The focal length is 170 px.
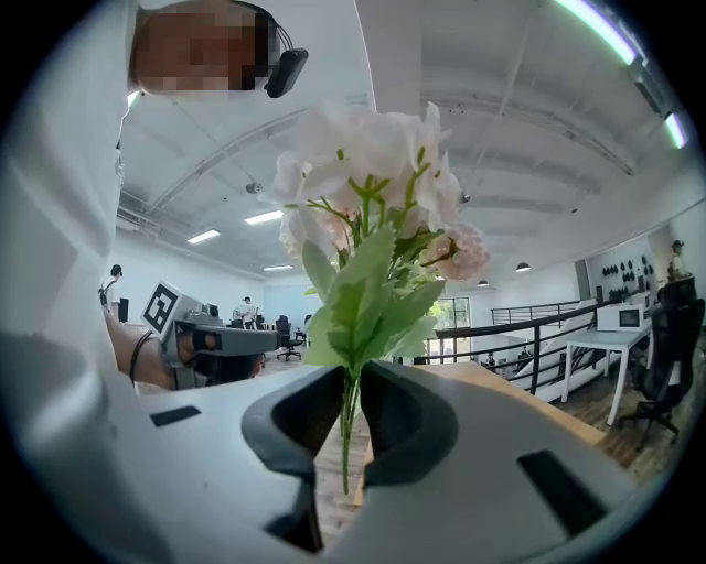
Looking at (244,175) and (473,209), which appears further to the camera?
(473,209)

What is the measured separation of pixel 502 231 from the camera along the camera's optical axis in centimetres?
438.1

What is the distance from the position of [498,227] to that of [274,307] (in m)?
8.539

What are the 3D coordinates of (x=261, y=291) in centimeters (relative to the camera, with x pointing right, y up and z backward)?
(-392.7, -44.7, -659.3)

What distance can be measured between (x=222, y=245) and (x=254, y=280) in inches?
74.84

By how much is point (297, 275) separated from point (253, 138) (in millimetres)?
5042

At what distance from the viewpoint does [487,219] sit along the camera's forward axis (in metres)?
3.922

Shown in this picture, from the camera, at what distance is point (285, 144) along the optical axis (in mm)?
2037

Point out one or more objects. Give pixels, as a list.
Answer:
- thin green stems (345, 425)

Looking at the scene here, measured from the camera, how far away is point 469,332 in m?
1.325

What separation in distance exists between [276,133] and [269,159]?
65.1 centimetres

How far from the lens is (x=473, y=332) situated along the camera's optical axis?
131.1 cm

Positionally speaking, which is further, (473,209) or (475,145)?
(473,209)

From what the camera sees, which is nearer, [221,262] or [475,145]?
[475,145]

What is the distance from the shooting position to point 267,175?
263.1 centimetres

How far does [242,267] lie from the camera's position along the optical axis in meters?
5.717

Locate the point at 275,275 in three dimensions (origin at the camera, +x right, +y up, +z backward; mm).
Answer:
(-3213, 205, -6437)

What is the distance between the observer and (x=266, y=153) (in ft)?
7.005
